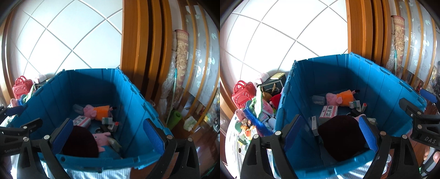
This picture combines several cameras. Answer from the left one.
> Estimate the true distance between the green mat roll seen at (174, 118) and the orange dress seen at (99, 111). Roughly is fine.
About 977 millimeters
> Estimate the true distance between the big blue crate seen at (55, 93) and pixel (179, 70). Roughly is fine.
About 1118 millimeters
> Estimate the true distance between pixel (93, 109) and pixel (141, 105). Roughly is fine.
About 365 millimeters
